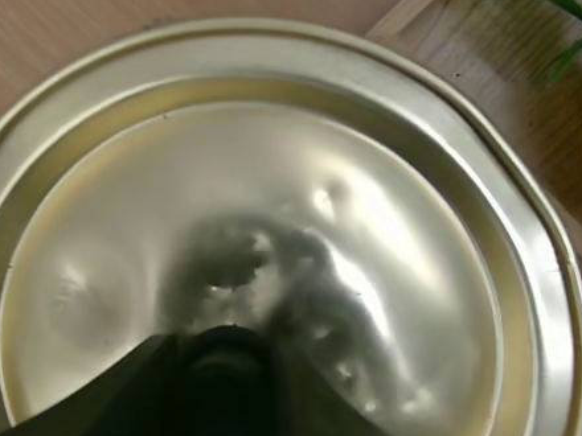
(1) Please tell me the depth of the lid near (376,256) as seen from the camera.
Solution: 0.134 m
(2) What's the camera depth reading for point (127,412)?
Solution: 0.090 m
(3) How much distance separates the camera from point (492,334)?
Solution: 0.134 m
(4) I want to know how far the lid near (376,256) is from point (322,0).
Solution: 0.126 m
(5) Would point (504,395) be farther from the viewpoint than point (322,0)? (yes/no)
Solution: no
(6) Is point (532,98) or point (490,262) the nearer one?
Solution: point (490,262)
